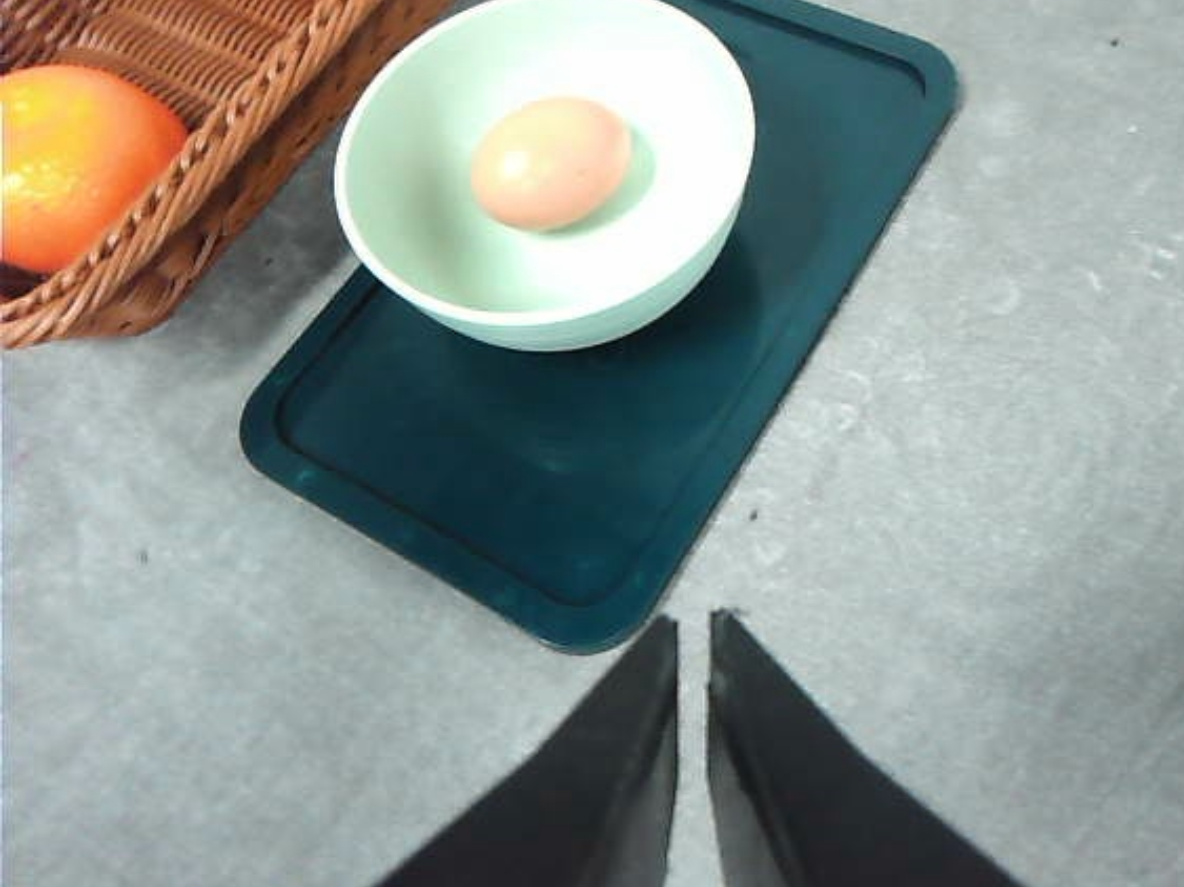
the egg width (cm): 5.5
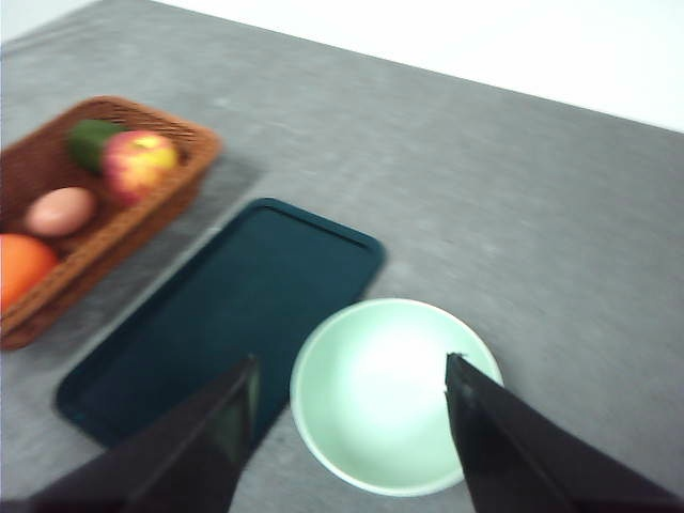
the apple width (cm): 6.9
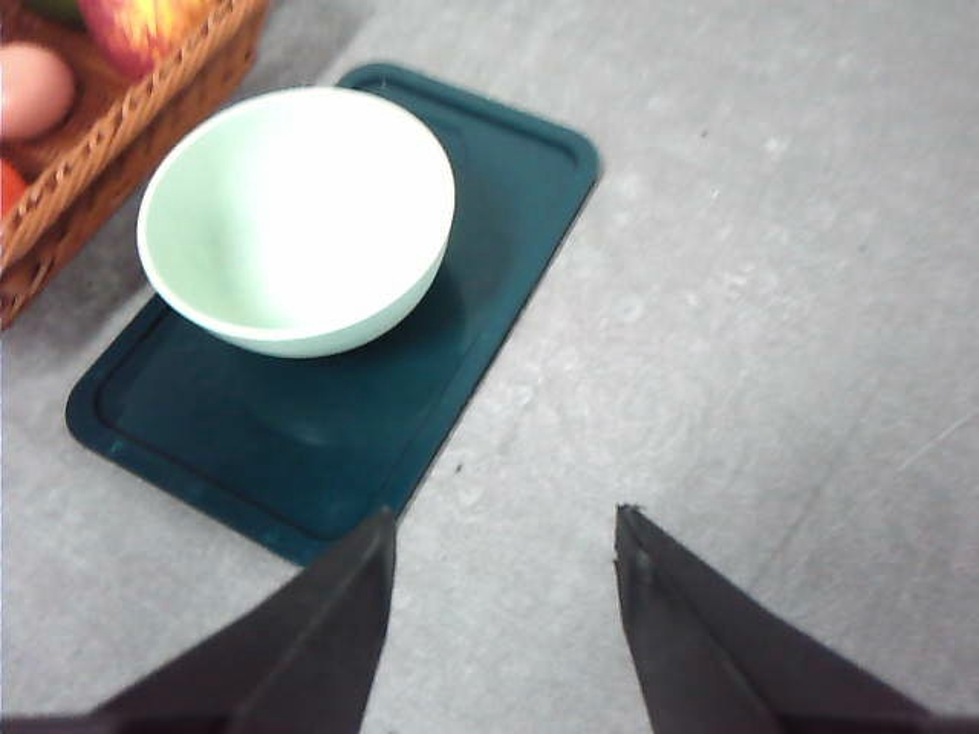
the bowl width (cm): 12.9
